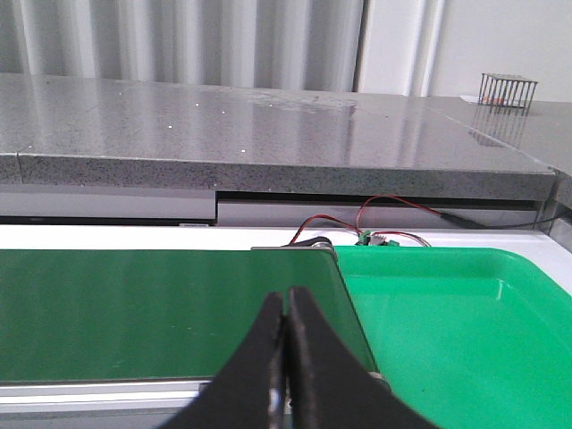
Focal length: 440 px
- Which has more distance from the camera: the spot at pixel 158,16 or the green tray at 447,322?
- The spot at pixel 158,16, I'd say.
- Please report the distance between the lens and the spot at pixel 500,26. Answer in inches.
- Estimated at 42.0 inches.
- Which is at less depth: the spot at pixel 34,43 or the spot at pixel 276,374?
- The spot at pixel 276,374 is the nearer one.
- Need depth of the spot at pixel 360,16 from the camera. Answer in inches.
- About 40.3 inches.
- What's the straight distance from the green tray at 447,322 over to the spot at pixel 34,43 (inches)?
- About 39.9 inches.
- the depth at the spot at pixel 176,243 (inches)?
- Its depth is about 21.0 inches.
